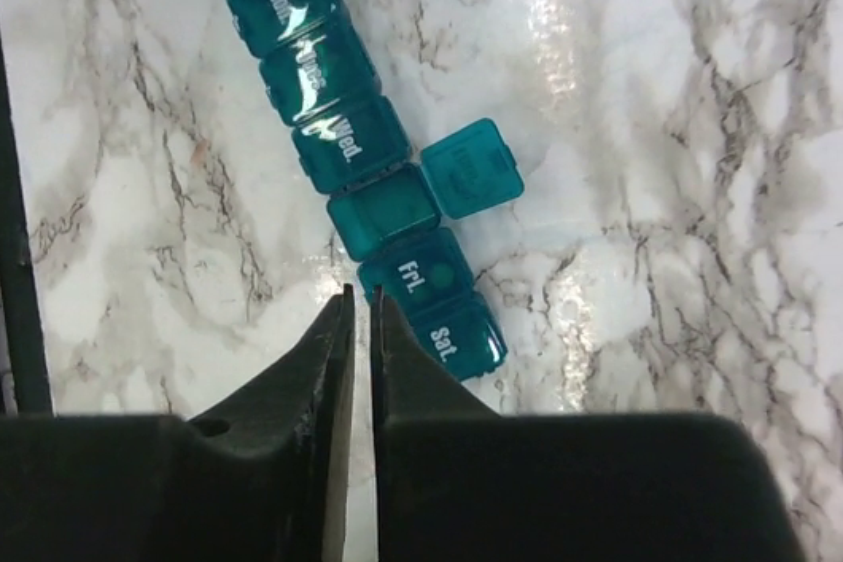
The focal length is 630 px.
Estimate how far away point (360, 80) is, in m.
0.230
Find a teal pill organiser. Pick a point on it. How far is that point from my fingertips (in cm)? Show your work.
Where the fingertips would meet: pixel (363, 309), depth ≈ 14.9 cm
Teal pill organiser: pixel (355, 139), depth ≈ 23.4 cm
Forward = object depth - fingertip depth = 23.4 - 14.9 = 8.5 cm
Right of the fingertips ≈ -0.7 cm
Down from the fingertips ≈ -5.2 cm
Straight-line distance = sqrt(forward^2 + right^2 + down^2) = sqrt(8.5^2 + (-0.7)^2 + (-5.2)^2) = 10.0 cm
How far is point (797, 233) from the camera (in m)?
0.232
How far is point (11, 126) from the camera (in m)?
0.288
